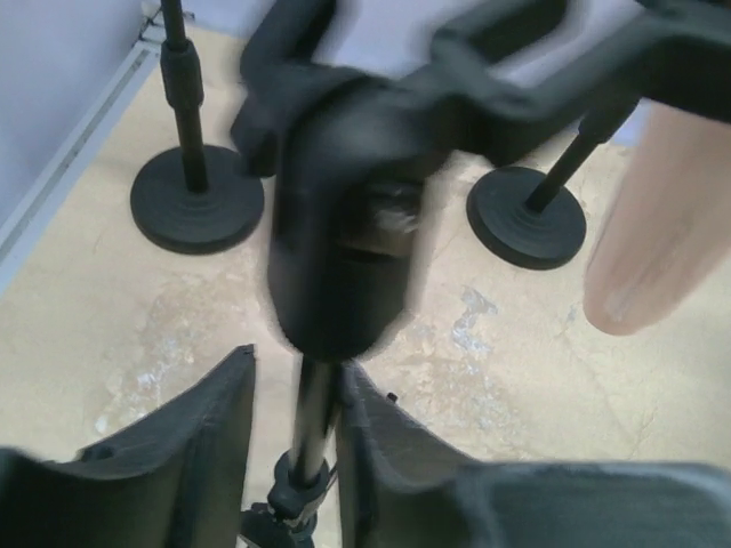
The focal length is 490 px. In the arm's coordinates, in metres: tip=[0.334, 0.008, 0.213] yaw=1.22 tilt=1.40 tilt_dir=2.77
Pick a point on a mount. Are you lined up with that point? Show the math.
Mount: at (343, 227)
Going straight down, the gripper lands at: (294, 358)
Error right in the image ≈ 0.004 m
Error up in the image ≈ -0.003 m
Image right, in the arm's axes = (cos(yaw), sin(yaw)) = (cos(1.22), sin(1.22)) = (0.344, 0.939)
Image up, in the arm's axes = (-sin(yaw), cos(yaw)) = (-0.939, 0.344)
Move = error right · image right + error up · image up = 0.004 · (0.344, 0.939) + (-0.003) · (-0.939, 0.344) = (0.004, 0.003) m
Goal = tip + move = (0.334, 0.008) + (0.004, 0.003) = (0.338, 0.011) m
Distance to move = √(0.004² + 0.003²) = 0.005 m
Lined up (within 0.02 m)? 0.005 < 0.02, so yes
